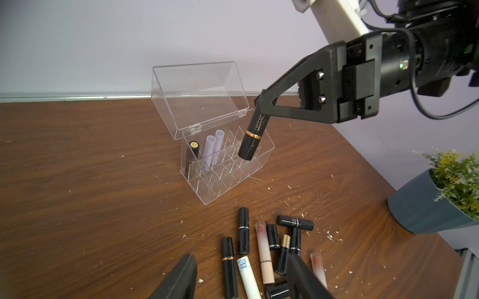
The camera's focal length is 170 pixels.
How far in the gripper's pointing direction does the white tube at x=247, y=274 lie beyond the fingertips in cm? 9.3cm
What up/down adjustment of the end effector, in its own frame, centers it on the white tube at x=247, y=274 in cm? 16.8cm down
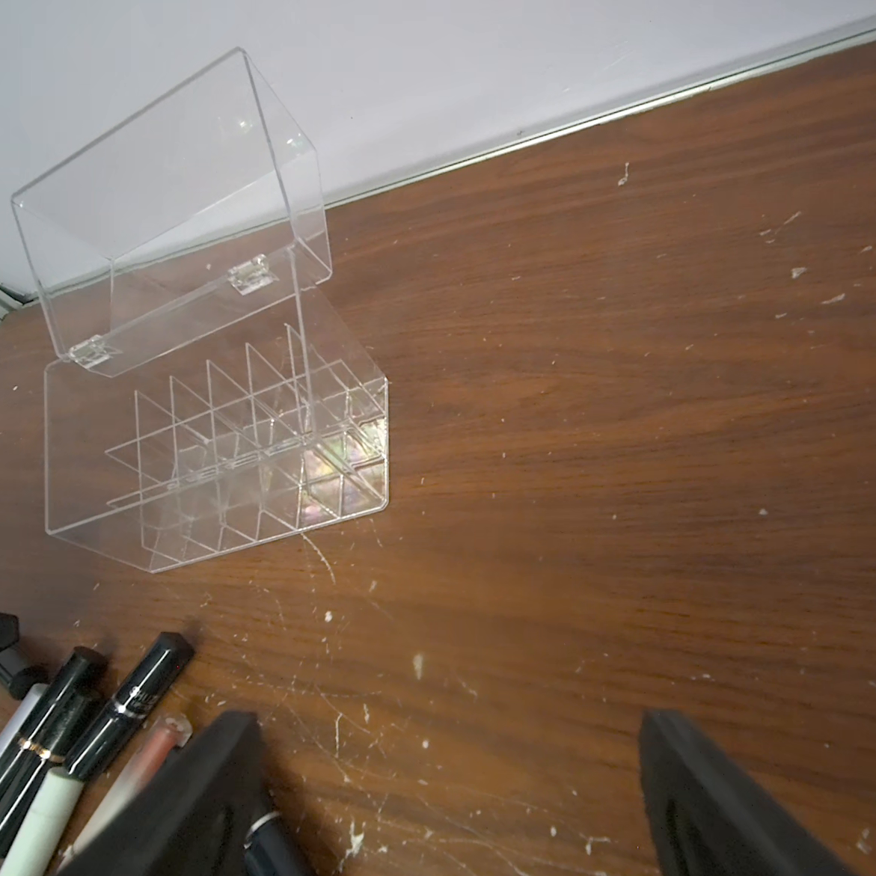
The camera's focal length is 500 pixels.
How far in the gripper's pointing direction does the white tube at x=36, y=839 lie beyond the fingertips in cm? 8.1cm
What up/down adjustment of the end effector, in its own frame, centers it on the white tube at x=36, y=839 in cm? 19.3cm down
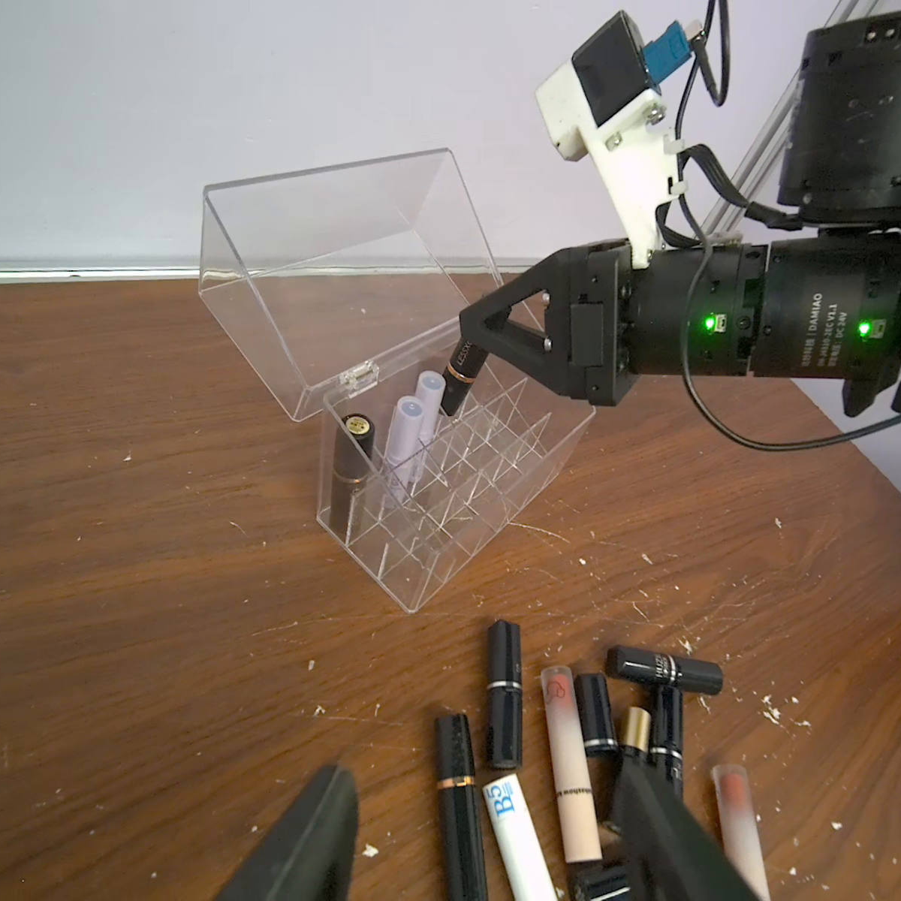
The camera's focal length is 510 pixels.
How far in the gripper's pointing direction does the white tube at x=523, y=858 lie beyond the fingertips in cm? 7.8cm
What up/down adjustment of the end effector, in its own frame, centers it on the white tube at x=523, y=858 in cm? 16.5cm down
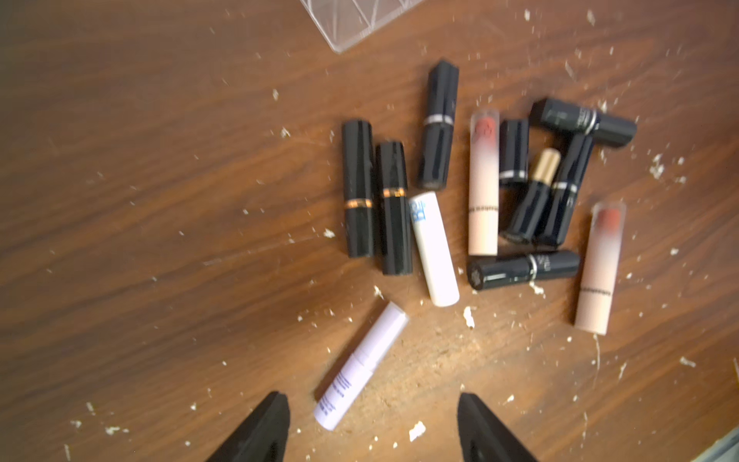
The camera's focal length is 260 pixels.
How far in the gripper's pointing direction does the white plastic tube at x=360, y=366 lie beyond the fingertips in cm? 5.3cm
